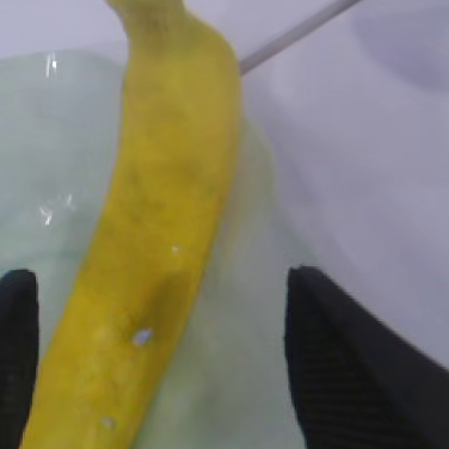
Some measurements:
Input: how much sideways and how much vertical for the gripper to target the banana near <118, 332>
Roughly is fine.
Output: 12 millimetres left, 41 millimetres down
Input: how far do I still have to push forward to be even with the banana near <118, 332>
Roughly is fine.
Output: 46 millimetres
